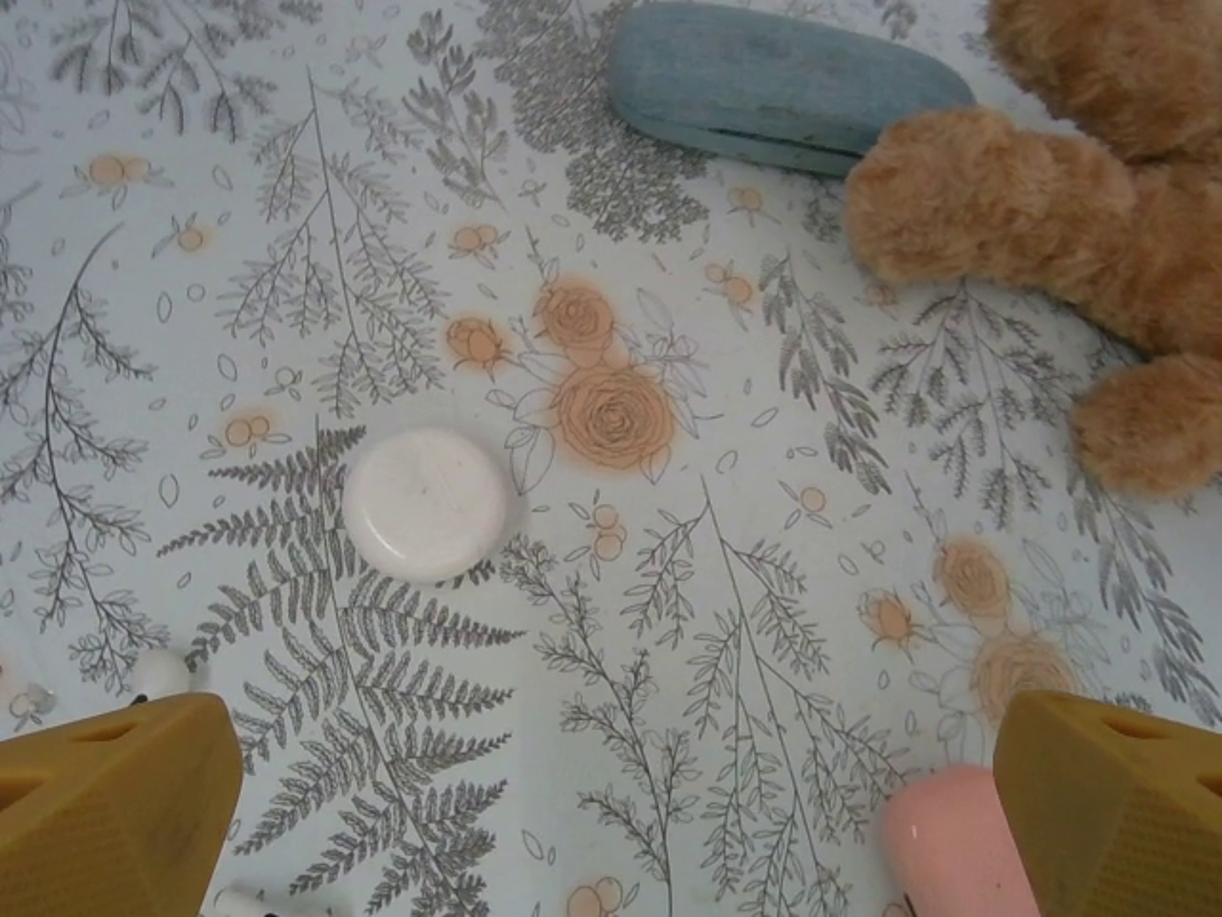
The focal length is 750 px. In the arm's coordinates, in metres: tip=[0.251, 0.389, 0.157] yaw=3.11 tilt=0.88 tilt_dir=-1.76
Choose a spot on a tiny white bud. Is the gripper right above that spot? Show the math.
Tiny white bud: at (157, 673)
Spot straight below the gripper: (526, 761)
Gap right in the image ~ -0.104 m
Gap up in the image ~ 0.022 m
Image right, in the arm's axes = (cos(yaw), sin(yaw)) = (cos(3.11), sin(3.11)) = (-1.000, 0.032)
Image up, in the arm's axes = (-sin(yaw), cos(yaw)) = (-0.032, -1.000)
Move = gap right * image right + gap up * image up = -0.104 * (-1.000, 0.032) + 0.022 * (-0.032, -1.000) = (0.103, -0.025) m
Target = tip + move = (0.251, 0.389) + (0.103, -0.025) = (0.354, 0.364) m
Distance to move = sqrt(0.103**2 + (-0.025)**2) = 0.106 m
Lined up (within 0.02 m)? 0.106 >= 0.02, so no
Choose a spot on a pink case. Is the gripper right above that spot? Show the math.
Pink case: at (949, 841)
Spot straight below the gripper: (526, 761)
Gap right in the image ~ 0.121 m
Gap up in the image ~ -0.022 m
Image right, in the arm's axes = (cos(yaw), sin(yaw)) = (cos(3.11), sin(3.11)) = (-1.000, 0.032)
Image up, in the arm's axes = (-sin(yaw), cos(yaw)) = (-0.032, -1.000)
Move = gap right * image right + gap up * image up = 0.121 * (-1.000, 0.032) + (-0.022) * (-0.032, -1.000) = (-0.120, 0.026) m
Target = tip + move = (0.251, 0.389) + (-0.120, 0.026) = (0.131, 0.415) m
Distance to move = sqrt((-0.120)**2 + 0.026**2) = 0.123 m
Lined up (within 0.02 m)? 0.123 >= 0.02, so no
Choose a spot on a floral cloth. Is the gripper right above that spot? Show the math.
Floral cloth: at (764, 631)
Spot straight below the gripper: (526, 761)
Gap right in the image ~ 0.077 m
Gap up in the image ~ 0.040 m
Image right, in the arm's axes = (cos(yaw), sin(yaw)) = (cos(3.11), sin(3.11)) = (-1.000, 0.032)
Image up, in the arm's axes = (-sin(yaw), cos(yaw)) = (-0.032, -1.000)
Move = gap right * image right + gap up * image up = 0.077 * (-1.000, 0.032) + 0.040 * (-0.032, -1.000) = (-0.078, -0.038) m
Target = tip + move = (0.251, 0.389) + (-0.078, -0.038) = (0.173, 0.351) m
Distance to move = sqrt((-0.078)**2 + (-0.038)**2) = 0.087 m
Lined up (within 0.02 m)? 0.087 >= 0.02, so no
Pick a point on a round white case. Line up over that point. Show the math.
Round white case: at (426, 503)
Spot straight below the gripper: (526, 761)
Gap right in the image ~ -0.035 m
Gap up in the image ~ 0.073 m
Image right, in the arm's axes = (cos(yaw), sin(yaw)) = (cos(3.11), sin(3.11)) = (-1.000, 0.032)
Image up, in the arm's axes = (-sin(yaw), cos(yaw)) = (-0.032, -1.000)
Move = gap right * image right + gap up * image up = -0.035 * (-1.000, 0.032) + 0.073 * (-0.032, -1.000) = (0.033, -0.074) m
Target = tip + move = (0.251, 0.389) + (0.033, -0.074) = (0.284, 0.315) m
Distance to move = sqrt(0.033**2 + (-0.074)**2) = 0.081 m
Lined up before moving (within 0.02 m)? 0.081 >= 0.02, so no
